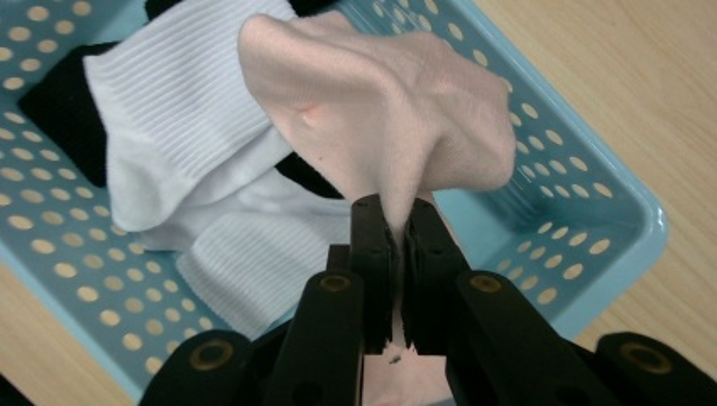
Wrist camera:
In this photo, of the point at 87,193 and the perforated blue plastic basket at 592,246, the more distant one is the point at 87,193.
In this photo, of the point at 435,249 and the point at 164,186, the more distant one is the point at 164,186.
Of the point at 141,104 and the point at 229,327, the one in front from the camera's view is the point at 141,104.
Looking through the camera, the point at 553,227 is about 19.5 cm away.
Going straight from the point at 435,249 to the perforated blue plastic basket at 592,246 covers 11.5 cm.
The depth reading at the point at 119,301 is 17.8 cm.
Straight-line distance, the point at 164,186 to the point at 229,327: 9.4 cm.
